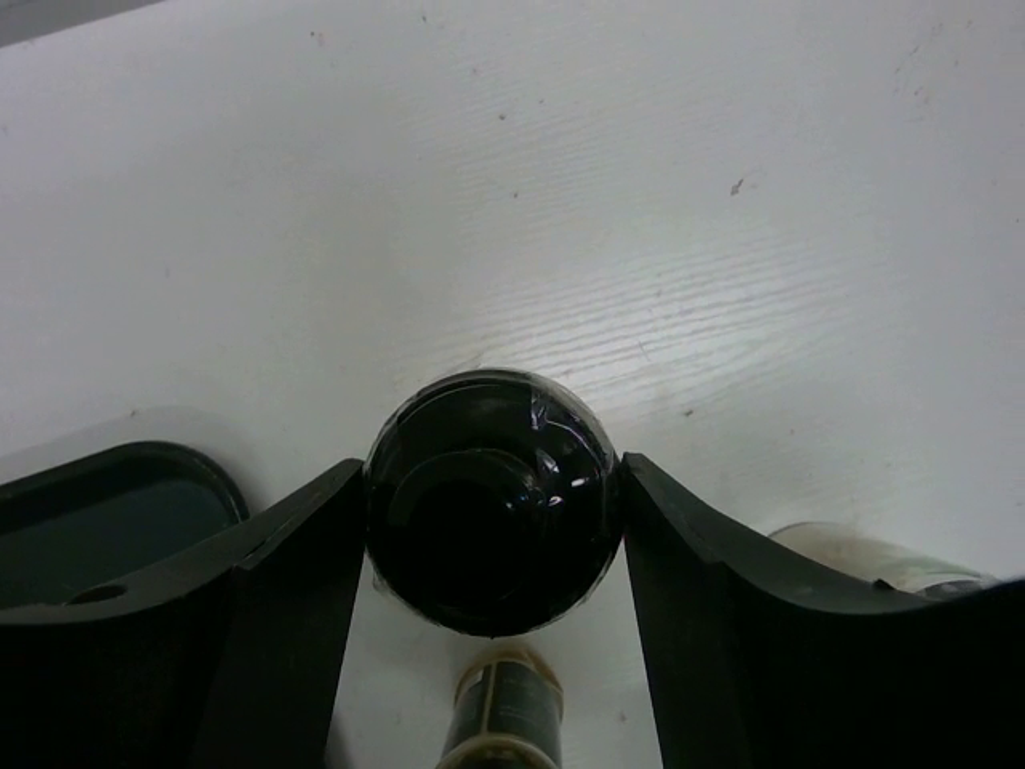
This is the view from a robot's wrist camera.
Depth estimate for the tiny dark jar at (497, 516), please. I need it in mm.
Roughly 116 mm.
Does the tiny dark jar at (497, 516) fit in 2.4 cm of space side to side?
No.
